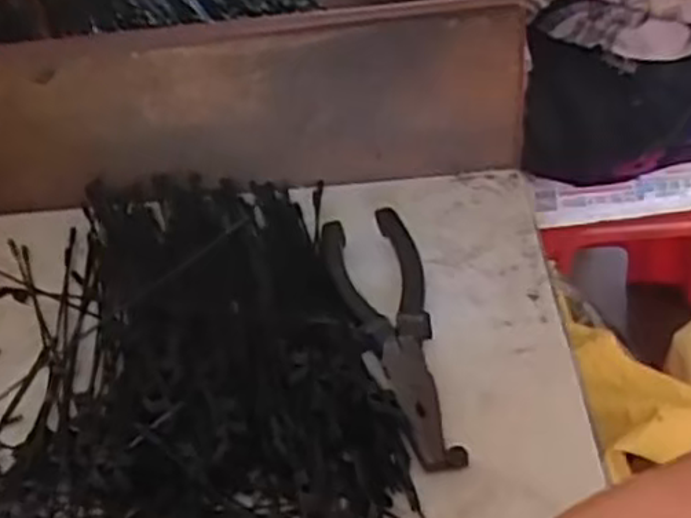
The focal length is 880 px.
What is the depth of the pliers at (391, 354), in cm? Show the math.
Opposite edges: (337, 220), (457, 469)
True size across the line of sight: about 14.6 cm
Size in pixels = sqrt((457 - 337)^2 + (469 - 220)^2) = 276 px
Distance from the camera = focal length * true size / size in pixels = 880 * 14.6 / 276 = 46.6 cm
